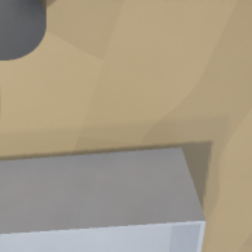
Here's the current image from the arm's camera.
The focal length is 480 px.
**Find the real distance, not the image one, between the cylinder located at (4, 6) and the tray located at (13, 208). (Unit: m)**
approximately 0.11 meters

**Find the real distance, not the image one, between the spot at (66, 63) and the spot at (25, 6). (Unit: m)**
approximately 0.06 meters

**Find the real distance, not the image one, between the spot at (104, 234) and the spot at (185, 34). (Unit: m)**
approximately 0.15 meters

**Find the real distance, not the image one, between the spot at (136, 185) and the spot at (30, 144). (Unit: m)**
approximately 0.06 meters

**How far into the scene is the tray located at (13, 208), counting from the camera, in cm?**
approximately 24 centimeters

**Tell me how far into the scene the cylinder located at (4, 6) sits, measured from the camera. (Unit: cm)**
approximately 17 centimeters

